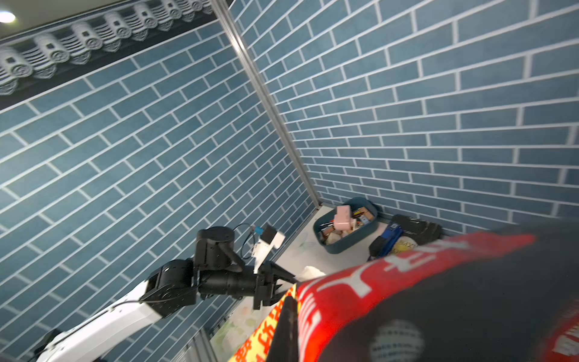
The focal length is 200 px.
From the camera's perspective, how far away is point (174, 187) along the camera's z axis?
678mm

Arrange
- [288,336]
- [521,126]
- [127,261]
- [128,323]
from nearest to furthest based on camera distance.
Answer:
[288,336] → [128,323] → [521,126] → [127,261]

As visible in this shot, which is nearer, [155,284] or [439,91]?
[155,284]

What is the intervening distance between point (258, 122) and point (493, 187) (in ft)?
2.460

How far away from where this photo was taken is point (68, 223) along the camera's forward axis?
1.743ft

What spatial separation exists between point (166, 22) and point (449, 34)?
73.3 centimetres

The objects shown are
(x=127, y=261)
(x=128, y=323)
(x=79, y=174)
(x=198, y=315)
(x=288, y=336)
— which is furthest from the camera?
(x=198, y=315)

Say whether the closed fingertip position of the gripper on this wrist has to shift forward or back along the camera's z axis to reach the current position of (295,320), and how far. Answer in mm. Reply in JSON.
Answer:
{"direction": "back", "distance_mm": 19}

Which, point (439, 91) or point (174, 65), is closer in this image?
point (439, 91)

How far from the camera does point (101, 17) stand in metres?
0.522

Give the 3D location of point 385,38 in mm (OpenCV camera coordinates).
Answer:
(201, -300, 437)

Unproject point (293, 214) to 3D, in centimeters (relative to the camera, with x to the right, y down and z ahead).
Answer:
(0.6, 12.4, 101.6)

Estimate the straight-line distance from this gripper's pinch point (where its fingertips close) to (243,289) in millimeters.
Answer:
333

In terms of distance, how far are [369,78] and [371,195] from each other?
41.5 cm

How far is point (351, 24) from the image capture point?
1.527 ft

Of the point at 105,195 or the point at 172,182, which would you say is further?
the point at 172,182

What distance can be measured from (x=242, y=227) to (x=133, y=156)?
438 millimetres

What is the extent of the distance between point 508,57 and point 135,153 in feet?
2.857

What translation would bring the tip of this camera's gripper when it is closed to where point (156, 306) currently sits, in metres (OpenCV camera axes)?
(-0.229, 0.135, 0.244)

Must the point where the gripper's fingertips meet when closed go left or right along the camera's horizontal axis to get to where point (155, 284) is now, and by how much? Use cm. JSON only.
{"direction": "left", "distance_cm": 25.1}

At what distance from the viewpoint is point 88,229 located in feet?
1.831

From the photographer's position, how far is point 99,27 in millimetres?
519

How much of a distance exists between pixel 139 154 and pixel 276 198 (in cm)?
53.1

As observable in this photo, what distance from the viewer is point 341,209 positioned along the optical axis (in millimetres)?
806

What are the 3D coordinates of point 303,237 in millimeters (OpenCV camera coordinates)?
(52, 212, 927)

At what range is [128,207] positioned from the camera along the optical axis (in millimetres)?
607

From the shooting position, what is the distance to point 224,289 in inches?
14.98
